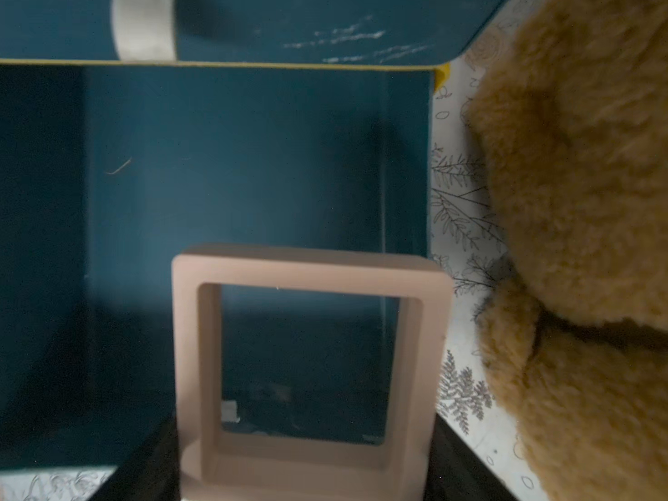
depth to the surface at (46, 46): 4 inches.
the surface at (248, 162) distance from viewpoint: 7 inches.
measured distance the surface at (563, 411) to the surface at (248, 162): 8 inches.
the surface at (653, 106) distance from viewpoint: 4 inches.
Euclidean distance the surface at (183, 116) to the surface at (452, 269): 7 inches.
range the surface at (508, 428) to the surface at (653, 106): 7 inches.
